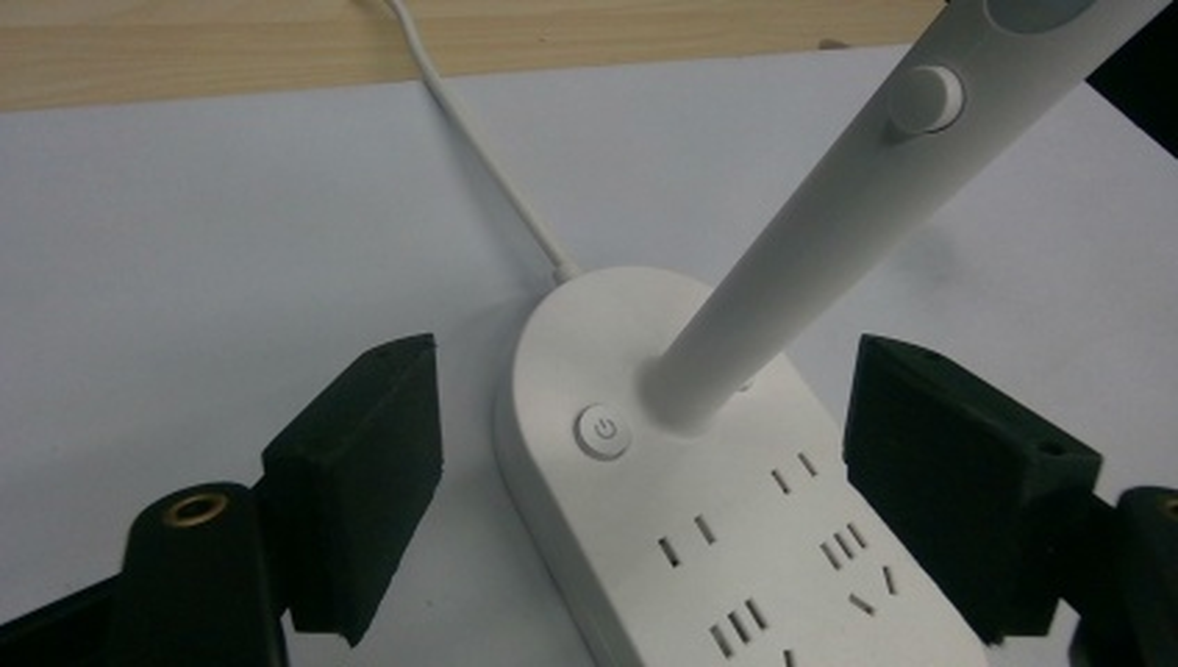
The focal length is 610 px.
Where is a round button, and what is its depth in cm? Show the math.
Location: (604, 432)
Opposite edges: (576, 433), (629, 433)
Size in pixels = 629 − 576 = 53 px
Physical size ≈ 1.5 cm
Depth = focal length × physical size ÷ size in pixels = 610 × 1.5 ÷ 53 = 17.3 cm
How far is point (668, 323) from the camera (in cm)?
19.6
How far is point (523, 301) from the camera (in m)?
0.222
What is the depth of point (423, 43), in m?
0.310
